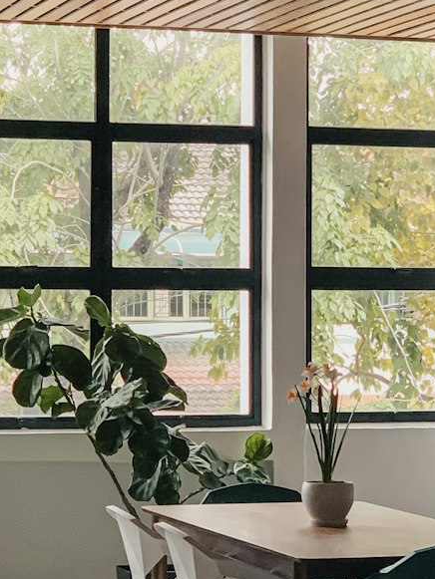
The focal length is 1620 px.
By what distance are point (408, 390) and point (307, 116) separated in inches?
67.1

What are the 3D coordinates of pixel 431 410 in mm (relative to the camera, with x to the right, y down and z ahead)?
(1253, 707, 9489)

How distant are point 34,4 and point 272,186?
6.09ft

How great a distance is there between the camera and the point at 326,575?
5496 mm

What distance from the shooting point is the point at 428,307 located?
9507mm

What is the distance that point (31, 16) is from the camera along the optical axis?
8.25 m

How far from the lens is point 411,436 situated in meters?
9.26

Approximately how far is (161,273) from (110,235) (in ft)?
1.18

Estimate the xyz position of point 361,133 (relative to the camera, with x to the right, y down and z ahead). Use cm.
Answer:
(83, -91, 937)

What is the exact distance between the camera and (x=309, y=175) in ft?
30.6

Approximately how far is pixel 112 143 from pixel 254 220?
93cm

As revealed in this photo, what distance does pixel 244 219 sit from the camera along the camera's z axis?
364 inches

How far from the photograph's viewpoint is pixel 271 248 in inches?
356

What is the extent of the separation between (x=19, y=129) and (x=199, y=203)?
1.10 metres

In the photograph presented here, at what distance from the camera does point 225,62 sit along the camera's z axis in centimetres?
923

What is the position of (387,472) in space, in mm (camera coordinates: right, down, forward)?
(968, 1044, 9231)

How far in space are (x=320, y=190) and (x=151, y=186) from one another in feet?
3.24

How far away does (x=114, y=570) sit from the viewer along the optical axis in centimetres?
904
